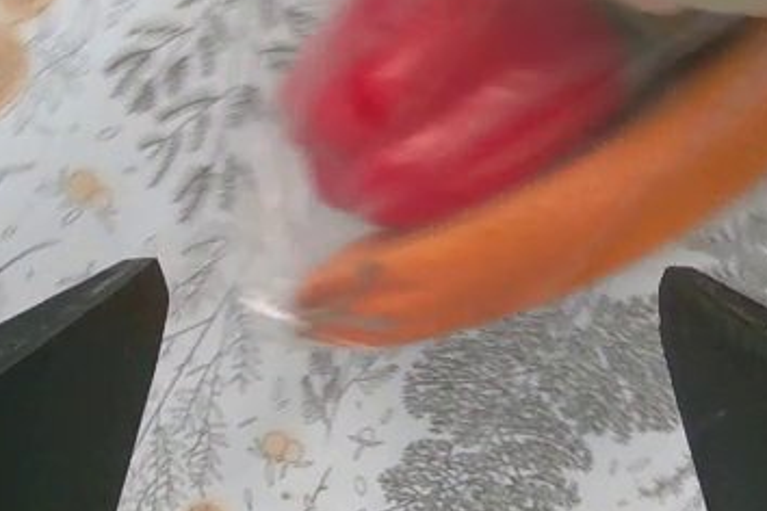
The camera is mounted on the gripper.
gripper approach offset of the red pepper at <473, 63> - 2.6 in
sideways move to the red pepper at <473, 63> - right by 0.6 in
